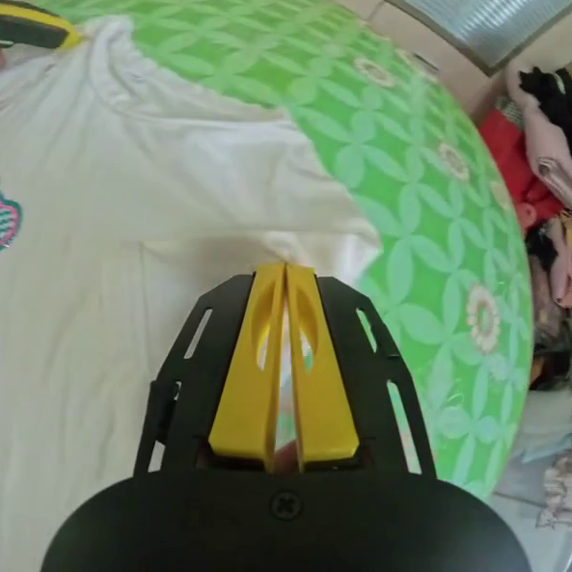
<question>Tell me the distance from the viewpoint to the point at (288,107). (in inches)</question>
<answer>about 8.6 inches</answer>
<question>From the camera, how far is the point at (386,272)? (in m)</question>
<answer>about 0.206 meters</answer>
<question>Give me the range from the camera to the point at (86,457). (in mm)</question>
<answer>about 106 millimeters</answer>
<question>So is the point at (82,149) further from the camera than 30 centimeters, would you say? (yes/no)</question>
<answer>no</answer>
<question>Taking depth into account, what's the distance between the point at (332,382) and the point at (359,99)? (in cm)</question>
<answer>about 31.3 centimeters</answer>
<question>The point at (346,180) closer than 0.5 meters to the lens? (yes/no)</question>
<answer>yes</answer>
